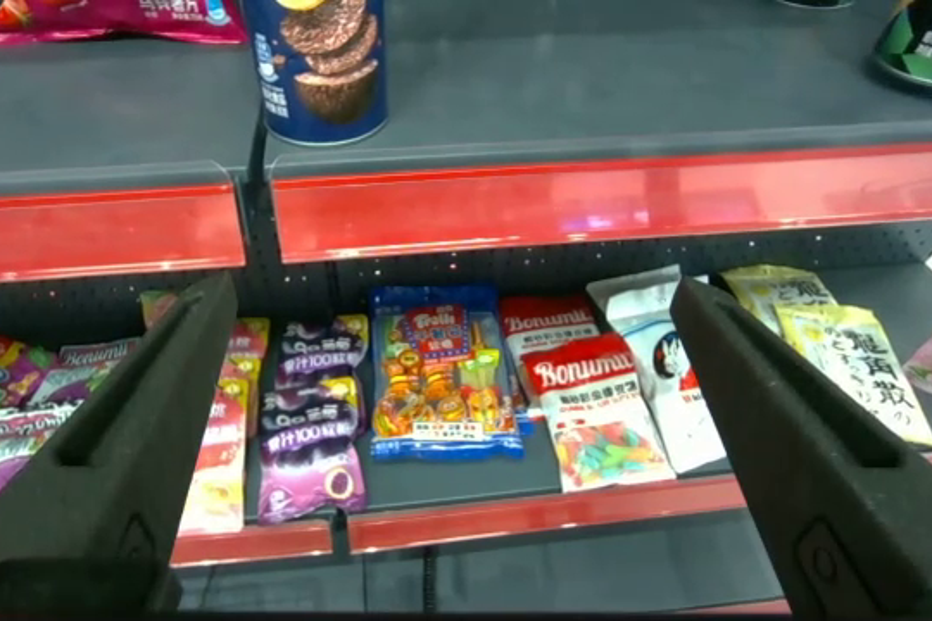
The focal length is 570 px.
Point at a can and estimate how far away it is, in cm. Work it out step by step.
Position in the image: (318, 37)
Edge pixels: (258, 72), (384, 72)
Size in the image = 384 − 258 = 126 px
Actual size ≈ 5.9 cm
Depth = focal length × actual size / size in the image = 570 × 5.9 / 126 = 26.7 cm
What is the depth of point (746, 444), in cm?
9.9
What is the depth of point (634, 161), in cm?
27.6
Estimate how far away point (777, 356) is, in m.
0.098
